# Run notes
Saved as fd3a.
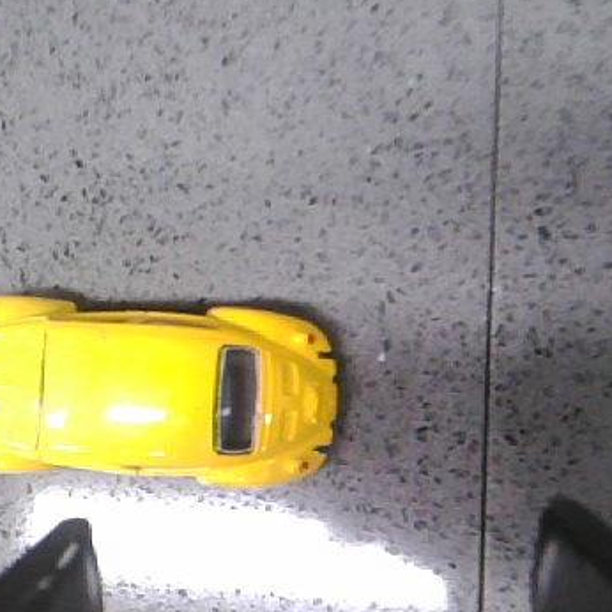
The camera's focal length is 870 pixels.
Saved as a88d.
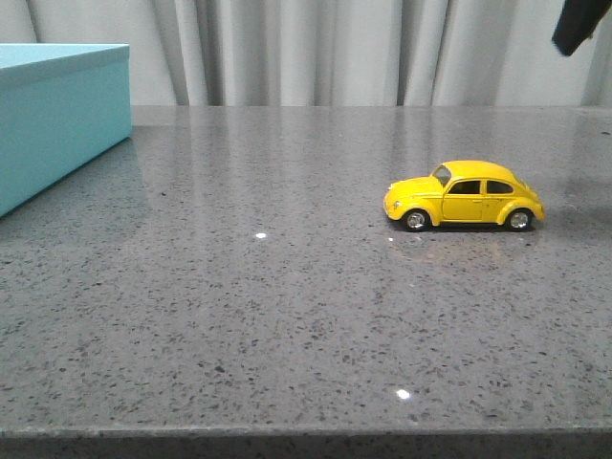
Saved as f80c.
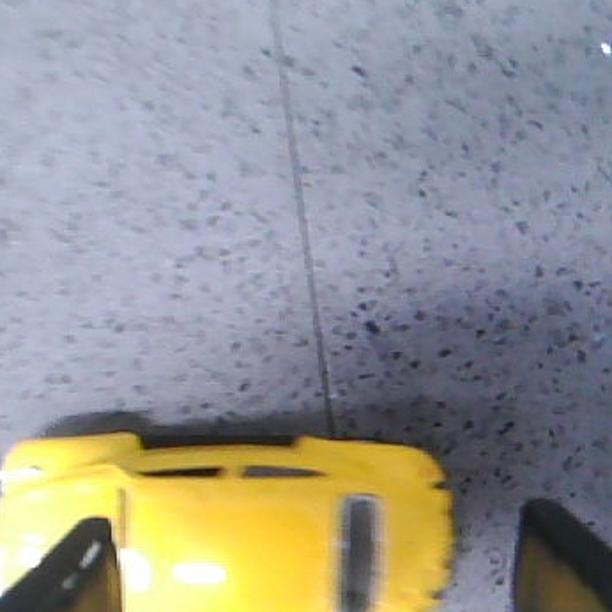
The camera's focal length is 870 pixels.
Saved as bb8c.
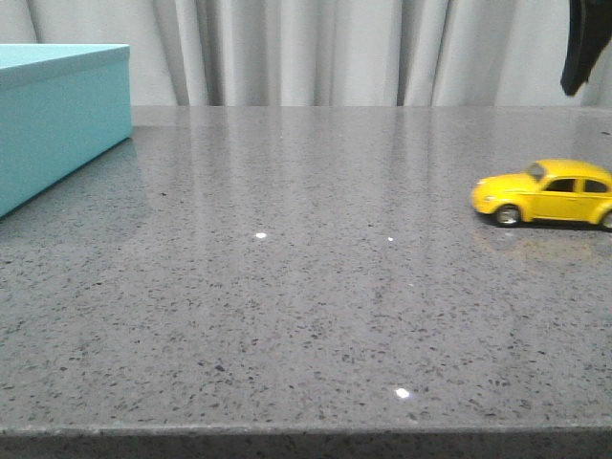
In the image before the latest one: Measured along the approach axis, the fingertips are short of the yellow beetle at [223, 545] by 50 mm.
